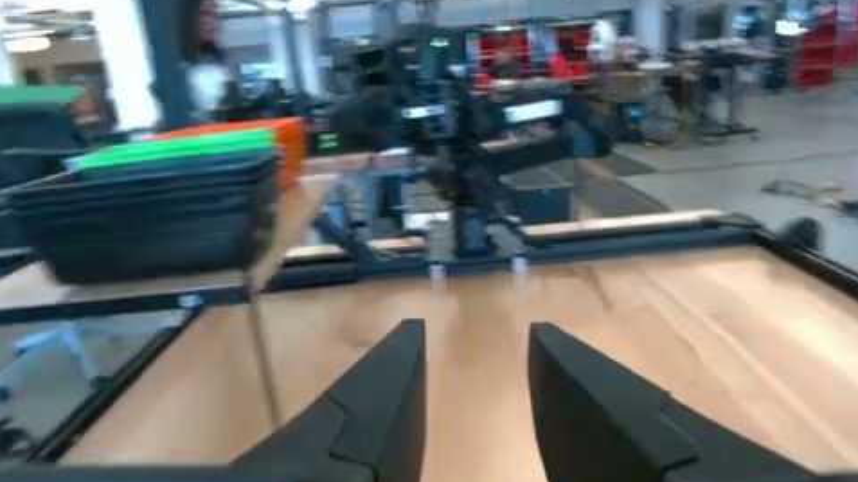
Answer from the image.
With respect to the gripper tips, the lateral displacement of the black basket located at (139, 227) is 182 mm to the left.
The distance between the lens and the black basket located at (139, 227) is 342 mm.
